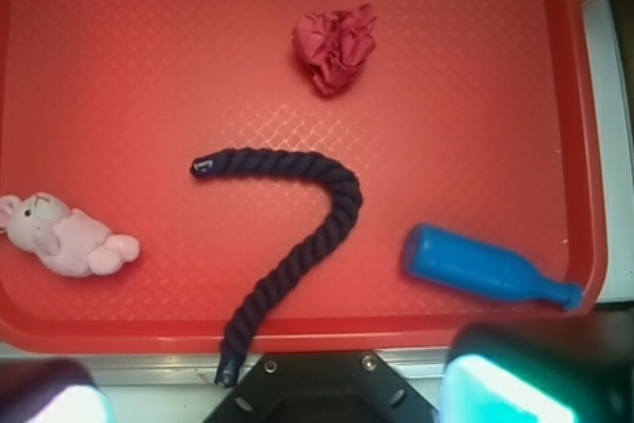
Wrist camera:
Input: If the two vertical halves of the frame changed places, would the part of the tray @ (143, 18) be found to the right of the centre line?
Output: yes
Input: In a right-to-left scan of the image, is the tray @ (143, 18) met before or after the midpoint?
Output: after
